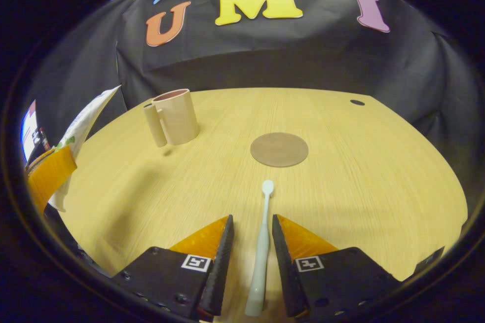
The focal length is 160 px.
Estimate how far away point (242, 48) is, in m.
0.515
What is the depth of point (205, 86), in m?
0.669
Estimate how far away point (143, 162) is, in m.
0.252
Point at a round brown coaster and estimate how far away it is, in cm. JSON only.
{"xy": [279, 149], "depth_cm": 26.2}
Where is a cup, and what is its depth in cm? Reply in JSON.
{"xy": [169, 112], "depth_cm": 24.2}
